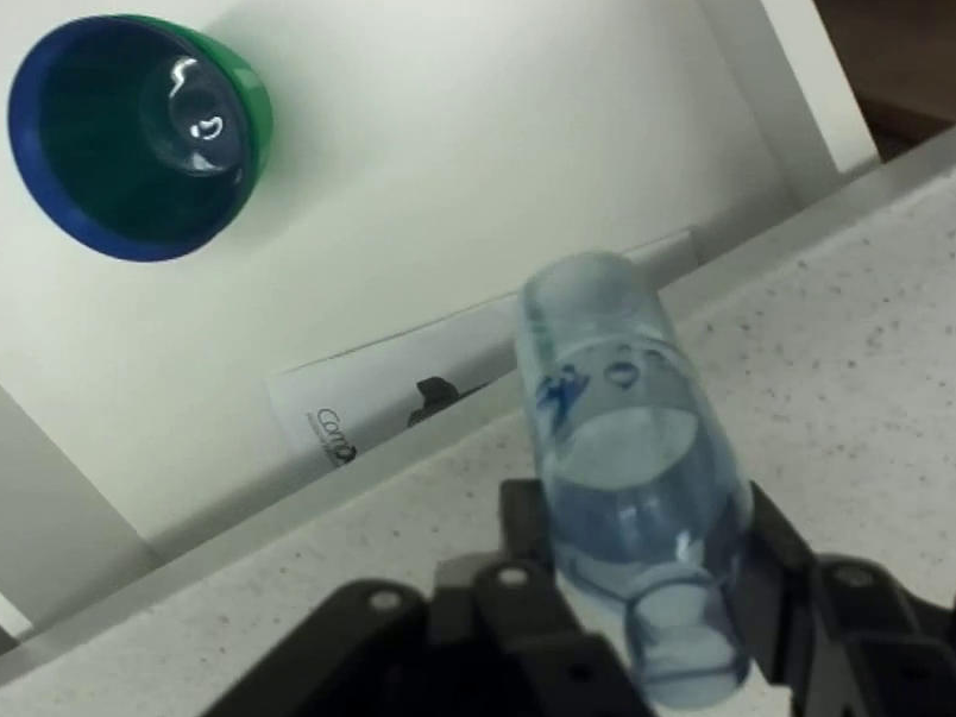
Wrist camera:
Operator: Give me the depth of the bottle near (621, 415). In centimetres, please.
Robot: Around 15.7 centimetres.
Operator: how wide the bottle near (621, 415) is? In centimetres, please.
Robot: Approximately 3.5 centimetres.
